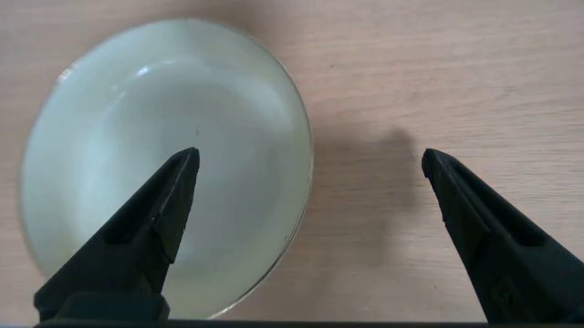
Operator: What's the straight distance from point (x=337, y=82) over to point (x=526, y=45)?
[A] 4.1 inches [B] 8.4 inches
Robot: A
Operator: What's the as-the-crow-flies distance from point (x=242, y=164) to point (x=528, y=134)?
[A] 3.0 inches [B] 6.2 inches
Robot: B
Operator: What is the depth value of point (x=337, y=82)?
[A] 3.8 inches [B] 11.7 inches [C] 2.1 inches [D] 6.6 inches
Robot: D
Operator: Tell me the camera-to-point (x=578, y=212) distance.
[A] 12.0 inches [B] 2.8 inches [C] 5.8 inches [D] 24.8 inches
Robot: C
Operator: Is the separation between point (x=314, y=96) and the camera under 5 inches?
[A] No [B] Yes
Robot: A
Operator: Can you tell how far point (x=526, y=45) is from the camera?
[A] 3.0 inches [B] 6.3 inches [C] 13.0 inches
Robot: B
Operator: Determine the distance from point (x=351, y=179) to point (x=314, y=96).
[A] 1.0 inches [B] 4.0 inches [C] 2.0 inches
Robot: C
